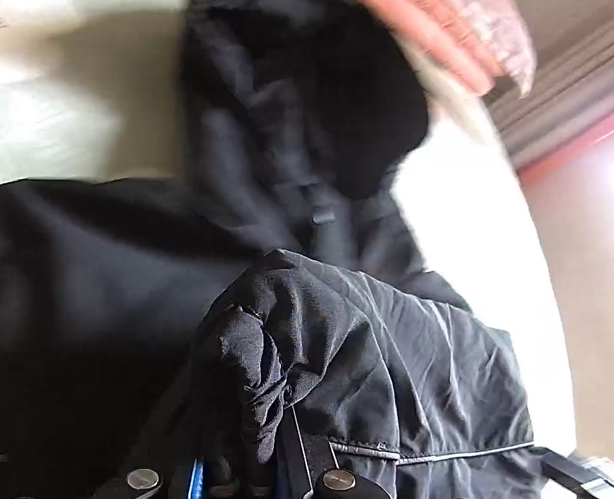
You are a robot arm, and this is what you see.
Q: Let me know the depth of the pink quilts located at <417, 1>. [mm] Number only.
A: 824
Q: Let me know the depth of the spot at pixel <377, 135>. [mm] Number only.
A: 384
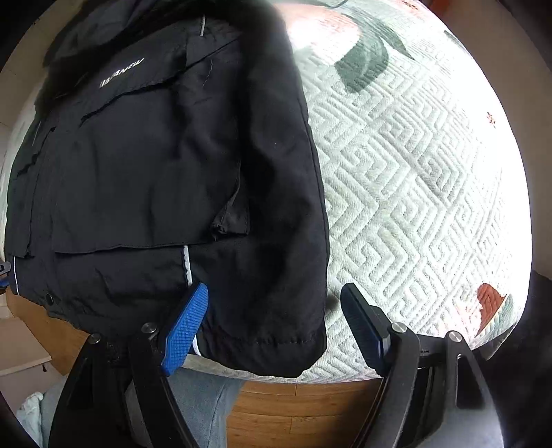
Q: Let me know the depth of the spot at pixel <205, 267>. [mm] Number only.
A: 119
Q: Let me know the depth of the bed located at <414, 179>. [mm] Number only.
A: 112
